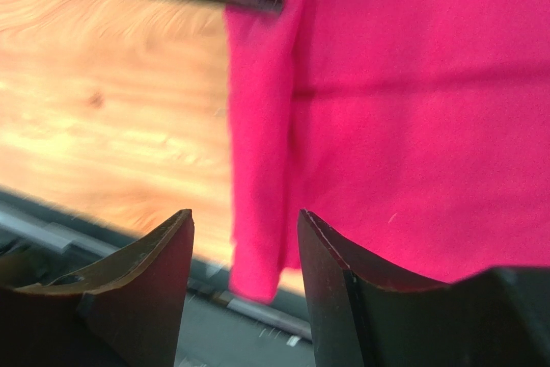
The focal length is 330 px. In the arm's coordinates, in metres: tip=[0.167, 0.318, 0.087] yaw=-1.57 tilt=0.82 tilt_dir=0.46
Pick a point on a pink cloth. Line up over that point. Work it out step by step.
Pink cloth: pixel (402, 98)
Where the gripper would land: (294, 191)
Gap right in the image ≈ 0.061 m
Gap up in the image ≈ 0.055 m
Image right, in the arm's axes = (cos(yaw), sin(yaw)) = (cos(-1.57), sin(-1.57)) = (0.001, -1.000)
Image up, in the arm's axes = (-sin(yaw), cos(yaw)) = (1.000, 0.001)
Move = gap right × image right + gap up × image up = 0.061 × (0.001, -1.000) + 0.055 × (1.000, 0.001) = (0.055, -0.061) m
Target = tip + move = (0.167, 0.318) + (0.055, -0.061) = (0.222, 0.257) m
Distance to move = √(0.055² + (-0.061)²) = 0.082 m
Lined up before moving (within 0.02 m)? 0.082 ≥ 0.02, so no
